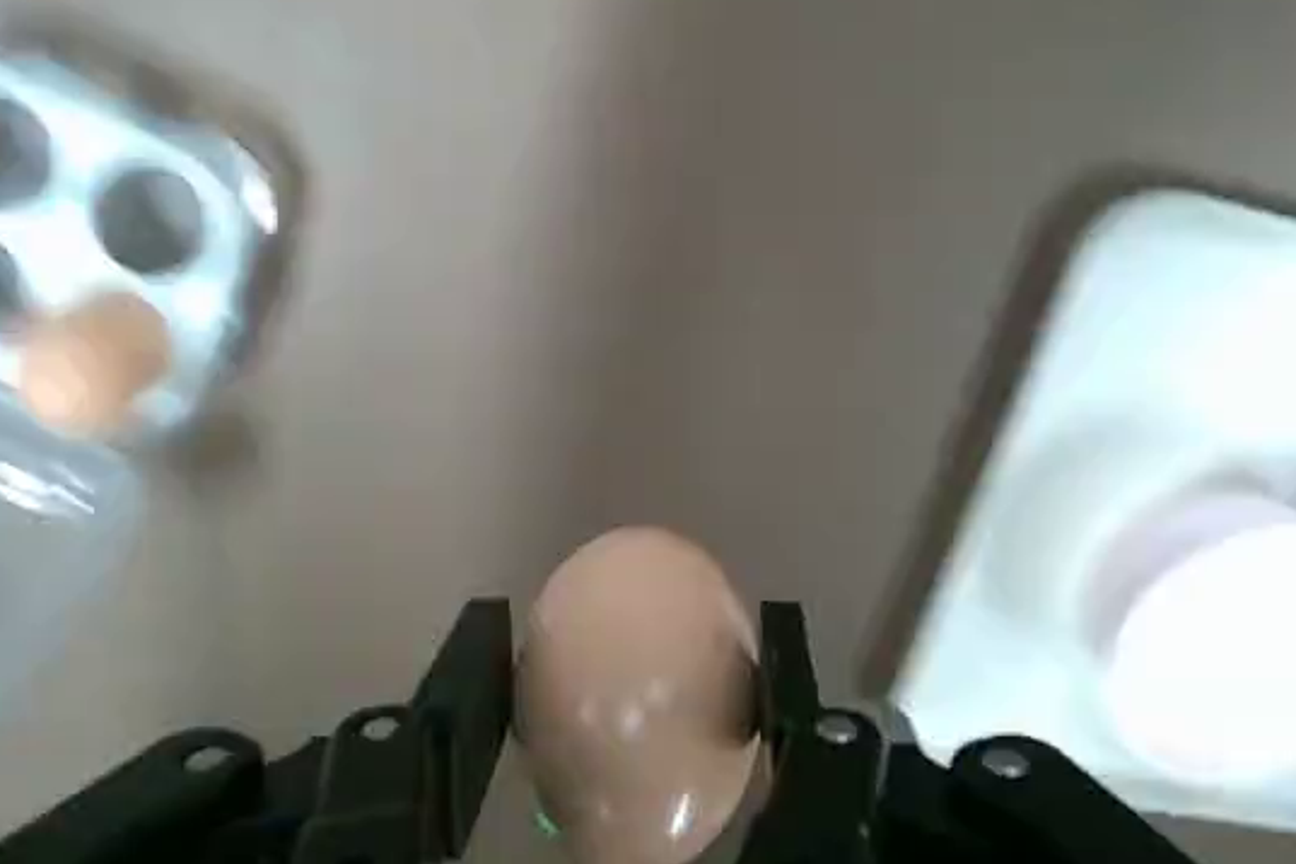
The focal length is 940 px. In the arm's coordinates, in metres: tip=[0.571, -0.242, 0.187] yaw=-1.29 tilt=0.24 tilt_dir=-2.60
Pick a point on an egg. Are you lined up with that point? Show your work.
Egg: pixel (633, 696)
Where the gripper would land: (637, 647)
Gap right in the image ≈ 0.000 m
Gap up in the image ≈ 0.005 m (measured parallel to the ground, though from here the point appears below the landing spot)
Image right, in the arm's axes = (cos(yaw), sin(yaw)) = (cos(-1.29), sin(-1.29)) = (0.277, -0.961)
Image up, in the arm's axes = (-sin(yaw), cos(yaw)) = (0.961, 0.277)
Move = gap right · image right + gap up · image up = 0.000 · (0.277, -0.961) + 0.005 · (0.961, 0.277) = (0.005, 0.001) m
Goal = tip + move = (0.571, -0.242) + (0.005, 0.001) = (0.576, -0.241) m
Distance to move = √(0.005² + 0.001²) = 0.005 m
Lined up (within 0.02 m)? 0.005 < 0.02, so yes
